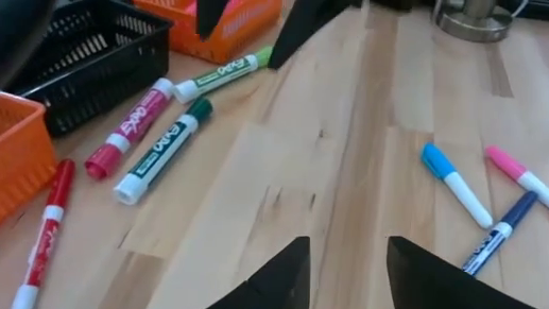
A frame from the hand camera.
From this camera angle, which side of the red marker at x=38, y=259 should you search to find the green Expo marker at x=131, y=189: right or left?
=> right
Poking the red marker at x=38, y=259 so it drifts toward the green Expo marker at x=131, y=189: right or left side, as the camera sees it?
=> left
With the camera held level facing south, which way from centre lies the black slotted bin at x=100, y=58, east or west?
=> east
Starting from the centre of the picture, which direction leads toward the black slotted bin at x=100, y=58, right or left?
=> left
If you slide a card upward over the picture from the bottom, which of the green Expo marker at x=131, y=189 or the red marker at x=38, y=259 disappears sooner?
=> the red marker
